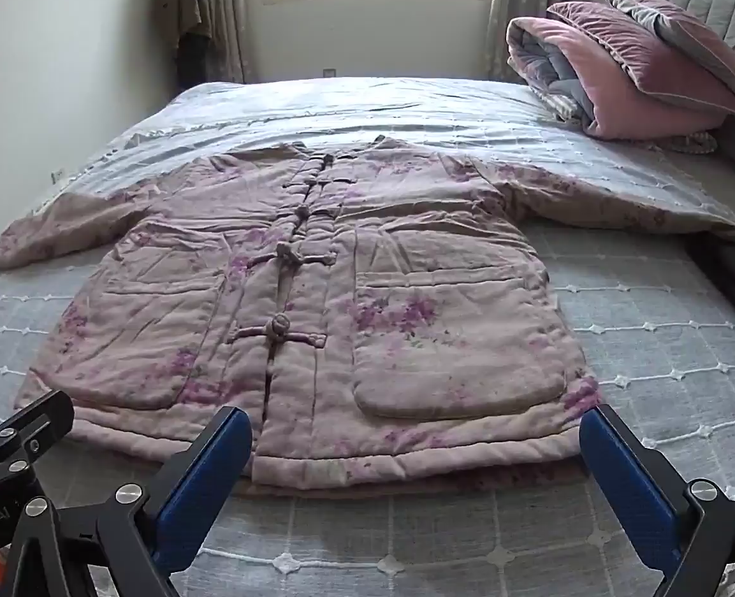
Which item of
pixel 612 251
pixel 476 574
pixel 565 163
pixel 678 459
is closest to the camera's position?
pixel 476 574

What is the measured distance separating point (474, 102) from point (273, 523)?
1.240 meters

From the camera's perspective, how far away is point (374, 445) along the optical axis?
0.792 feet

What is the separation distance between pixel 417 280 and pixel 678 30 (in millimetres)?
1048

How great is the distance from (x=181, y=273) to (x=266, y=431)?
23.3cm

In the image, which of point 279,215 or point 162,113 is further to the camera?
point 162,113

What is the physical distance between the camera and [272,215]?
498 mm

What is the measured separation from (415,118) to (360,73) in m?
1.813

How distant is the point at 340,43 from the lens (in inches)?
88.14

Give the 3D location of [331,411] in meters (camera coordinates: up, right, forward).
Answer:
(-0.079, -0.026, 0.264)

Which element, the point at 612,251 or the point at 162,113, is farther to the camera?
the point at 162,113

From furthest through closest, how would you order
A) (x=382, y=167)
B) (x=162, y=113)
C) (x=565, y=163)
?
(x=162, y=113) > (x=565, y=163) > (x=382, y=167)

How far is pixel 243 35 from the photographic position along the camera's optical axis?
2.102 metres

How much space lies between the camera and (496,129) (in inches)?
33.99

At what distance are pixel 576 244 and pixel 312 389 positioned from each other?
1.283 feet

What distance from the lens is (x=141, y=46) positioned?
1.707m

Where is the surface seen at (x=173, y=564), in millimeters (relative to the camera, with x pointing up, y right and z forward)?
(-56, -44, 62)

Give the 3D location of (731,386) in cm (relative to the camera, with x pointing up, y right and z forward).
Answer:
(-9.3, 36.2, 25.8)

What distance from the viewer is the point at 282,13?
2082 mm

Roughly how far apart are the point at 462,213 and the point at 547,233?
135 millimetres

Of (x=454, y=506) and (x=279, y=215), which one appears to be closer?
(x=454, y=506)

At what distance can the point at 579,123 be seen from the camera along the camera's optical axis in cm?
93.9

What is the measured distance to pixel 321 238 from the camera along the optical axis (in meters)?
0.440
